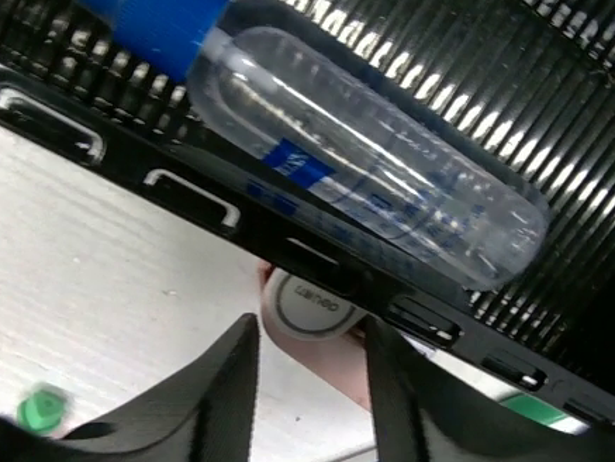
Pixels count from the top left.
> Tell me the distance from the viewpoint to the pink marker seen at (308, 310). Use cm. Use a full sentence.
The camera is separated from the pink marker seen at (308, 310) by 13.9 cm.
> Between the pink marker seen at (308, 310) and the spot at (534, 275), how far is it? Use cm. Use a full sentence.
The pink marker seen at (308, 310) lies at a distance from the spot at (534, 275) of about 7.7 cm.
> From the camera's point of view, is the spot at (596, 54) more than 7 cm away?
yes
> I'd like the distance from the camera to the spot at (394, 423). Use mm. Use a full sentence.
The range from the camera to the spot at (394, 423) is 89 mm.
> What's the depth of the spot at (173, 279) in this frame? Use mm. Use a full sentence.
In this image, the depth of the spot at (173, 279) is roughly 160 mm.
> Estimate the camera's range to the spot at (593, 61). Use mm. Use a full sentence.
The spot at (593, 61) lies at roughly 149 mm from the camera.
